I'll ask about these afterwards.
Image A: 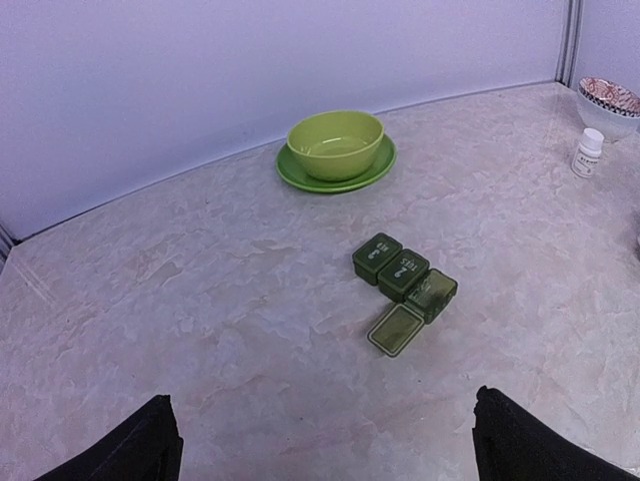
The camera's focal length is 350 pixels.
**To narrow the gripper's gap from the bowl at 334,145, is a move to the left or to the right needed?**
right

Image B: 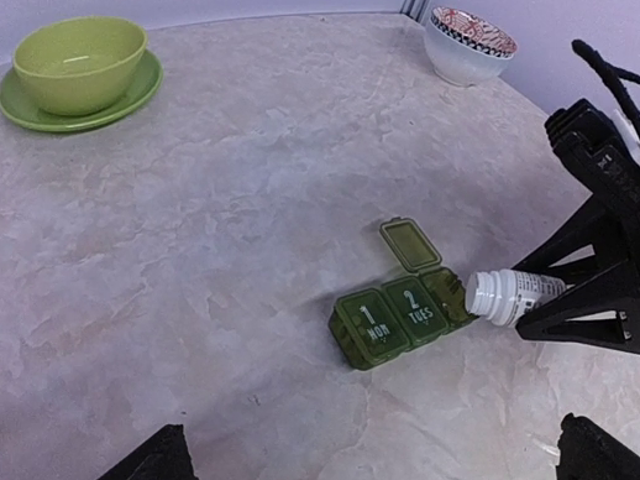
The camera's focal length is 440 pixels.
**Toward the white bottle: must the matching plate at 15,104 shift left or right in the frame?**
right

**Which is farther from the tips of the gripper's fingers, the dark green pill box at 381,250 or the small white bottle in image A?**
the small white bottle

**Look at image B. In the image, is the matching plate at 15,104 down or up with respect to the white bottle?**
up

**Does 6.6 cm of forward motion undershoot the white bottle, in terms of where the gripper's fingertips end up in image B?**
yep

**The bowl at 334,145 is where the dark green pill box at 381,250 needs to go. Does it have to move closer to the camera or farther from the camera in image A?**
farther

